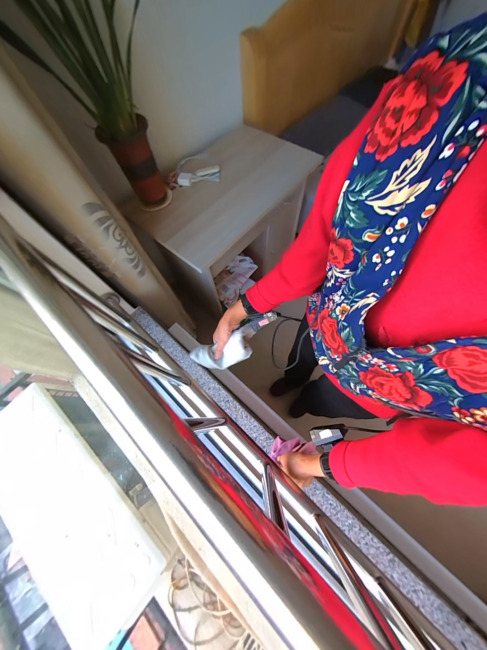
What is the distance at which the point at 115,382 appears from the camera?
0.180 m

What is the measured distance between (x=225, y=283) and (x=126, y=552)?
1.097 metres

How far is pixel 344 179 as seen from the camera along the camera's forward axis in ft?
0.670

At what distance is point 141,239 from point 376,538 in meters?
1.340

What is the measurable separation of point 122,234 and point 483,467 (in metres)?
0.849

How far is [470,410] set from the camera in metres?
0.198

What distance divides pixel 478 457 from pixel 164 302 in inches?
40.10

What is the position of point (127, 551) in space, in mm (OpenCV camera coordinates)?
(-349, 683, 652)

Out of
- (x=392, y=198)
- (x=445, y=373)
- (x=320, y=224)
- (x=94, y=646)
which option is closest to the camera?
(x=392, y=198)

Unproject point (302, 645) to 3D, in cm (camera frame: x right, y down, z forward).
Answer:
(3.4, 18.2, 12.3)

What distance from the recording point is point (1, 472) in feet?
2.430

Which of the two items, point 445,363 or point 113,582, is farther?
point 113,582

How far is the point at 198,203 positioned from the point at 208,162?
0.255 meters

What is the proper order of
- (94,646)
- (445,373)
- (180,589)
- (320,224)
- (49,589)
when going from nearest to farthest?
(445,373) < (320,224) < (94,646) < (49,589) < (180,589)

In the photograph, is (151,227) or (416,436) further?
(151,227)

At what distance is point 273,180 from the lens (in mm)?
1031

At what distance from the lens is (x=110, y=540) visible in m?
0.662

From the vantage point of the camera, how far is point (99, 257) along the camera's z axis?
2.117 feet

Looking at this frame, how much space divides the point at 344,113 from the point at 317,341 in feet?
5.550

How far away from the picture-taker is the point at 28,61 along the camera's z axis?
473mm

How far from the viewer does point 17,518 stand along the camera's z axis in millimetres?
697

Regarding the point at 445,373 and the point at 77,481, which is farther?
the point at 77,481

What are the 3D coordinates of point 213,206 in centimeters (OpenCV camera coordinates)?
(-13.0, -50.7, 92.9)
